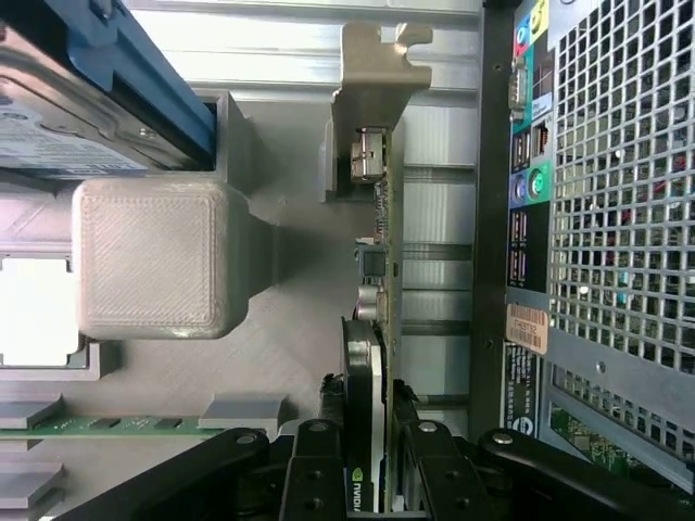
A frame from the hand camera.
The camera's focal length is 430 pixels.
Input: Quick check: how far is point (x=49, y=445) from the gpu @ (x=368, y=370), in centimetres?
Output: About 18.5 cm
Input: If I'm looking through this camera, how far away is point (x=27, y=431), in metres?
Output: About 0.188 m
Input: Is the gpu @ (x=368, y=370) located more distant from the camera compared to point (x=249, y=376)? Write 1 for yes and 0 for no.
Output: 0
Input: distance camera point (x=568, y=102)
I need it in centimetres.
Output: About 15.7 cm
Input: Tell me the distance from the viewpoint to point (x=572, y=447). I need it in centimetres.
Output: About 20.7 cm
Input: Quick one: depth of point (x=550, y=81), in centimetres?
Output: About 17.0 cm
